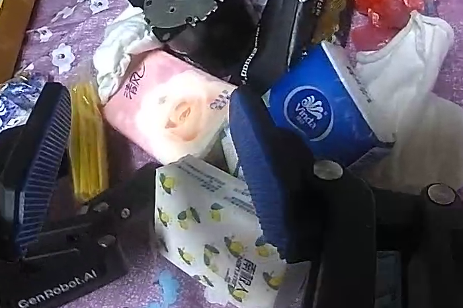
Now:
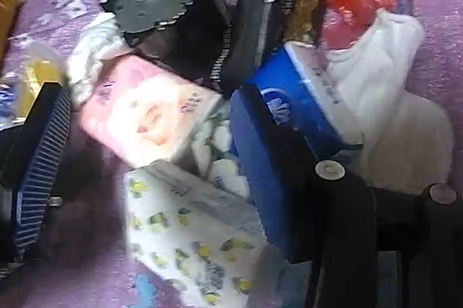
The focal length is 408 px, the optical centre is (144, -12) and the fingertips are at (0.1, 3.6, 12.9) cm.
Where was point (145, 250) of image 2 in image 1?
[171, 246]
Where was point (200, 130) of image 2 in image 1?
[229, 127]
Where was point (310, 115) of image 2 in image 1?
[345, 113]
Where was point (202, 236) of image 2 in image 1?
[234, 232]
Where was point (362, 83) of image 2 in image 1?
[393, 83]
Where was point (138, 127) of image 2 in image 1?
[166, 122]
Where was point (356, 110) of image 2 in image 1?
[387, 109]
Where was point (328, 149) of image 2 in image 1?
[360, 146]
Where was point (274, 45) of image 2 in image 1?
[303, 44]
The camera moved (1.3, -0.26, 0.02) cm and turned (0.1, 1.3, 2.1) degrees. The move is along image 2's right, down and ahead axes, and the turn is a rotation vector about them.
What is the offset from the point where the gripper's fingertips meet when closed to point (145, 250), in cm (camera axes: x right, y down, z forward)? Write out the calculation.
In image 1: (171, 246)
Lens distortion: too large to triangulate
Depth: about 16.0 cm
Right of the camera: about 0.0 cm
Down from the camera: about 12.1 cm
Offset = (right, down, depth) - fingertips = (0.0, 12.1, 16.0) - (0.1, 3.6, 12.9) = (-0.1, 8.5, 3.1) cm
Would the fingertips close on that exact spot? no
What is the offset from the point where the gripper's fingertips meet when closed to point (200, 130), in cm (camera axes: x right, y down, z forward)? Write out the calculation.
In image 1: (229, 127)
Lens distortion: too large to triangulate
Depth: about 19.2 cm
Right of the camera: about 2.8 cm
Down from the camera: about 7.0 cm
Offset = (right, down, depth) - fingertips = (2.8, 7.0, 19.2) - (0.1, 3.6, 12.9) = (2.7, 3.4, 6.3) cm
Would the fingertips close on that exact spot? no
